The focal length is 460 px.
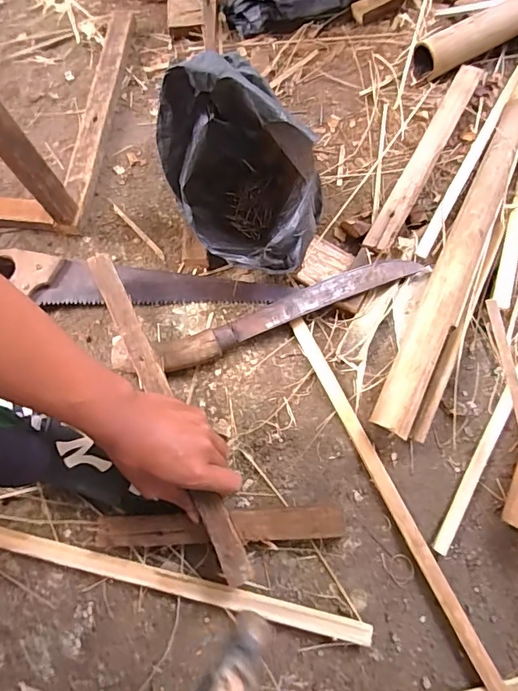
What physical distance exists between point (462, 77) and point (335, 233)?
0.918 feet

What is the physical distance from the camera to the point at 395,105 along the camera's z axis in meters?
0.595

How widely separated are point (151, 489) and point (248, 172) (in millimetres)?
387

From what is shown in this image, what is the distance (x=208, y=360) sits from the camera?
0.528m

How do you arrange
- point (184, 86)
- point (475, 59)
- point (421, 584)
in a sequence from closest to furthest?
1. point (184, 86)
2. point (421, 584)
3. point (475, 59)

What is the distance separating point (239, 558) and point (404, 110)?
57.9cm

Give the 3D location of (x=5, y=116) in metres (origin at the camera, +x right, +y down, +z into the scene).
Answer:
(-0.237, -0.214, 0.412)

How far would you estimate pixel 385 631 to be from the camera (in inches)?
18.51

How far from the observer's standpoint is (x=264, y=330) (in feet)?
1.710

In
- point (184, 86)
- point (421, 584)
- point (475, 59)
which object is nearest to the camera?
point (184, 86)

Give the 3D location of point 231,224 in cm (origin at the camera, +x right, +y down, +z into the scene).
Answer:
(-3.3, -15.0, 55.3)

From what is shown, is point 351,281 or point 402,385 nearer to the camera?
point 402,385

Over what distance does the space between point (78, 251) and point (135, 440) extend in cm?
28.4

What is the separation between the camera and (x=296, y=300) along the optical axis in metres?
0.530

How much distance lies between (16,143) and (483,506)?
0.592 m

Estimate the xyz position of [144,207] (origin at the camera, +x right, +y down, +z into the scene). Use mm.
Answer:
(-148, -180, 579)

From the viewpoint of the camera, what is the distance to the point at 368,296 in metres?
0.532

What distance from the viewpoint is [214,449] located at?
1.423 ft

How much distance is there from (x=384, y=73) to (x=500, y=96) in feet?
0.517

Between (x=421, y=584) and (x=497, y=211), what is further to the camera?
(x=497, y=211)

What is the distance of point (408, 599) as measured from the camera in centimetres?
47.4

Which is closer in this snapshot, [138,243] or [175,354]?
[175,354]

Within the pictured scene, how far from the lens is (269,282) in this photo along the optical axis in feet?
1.812
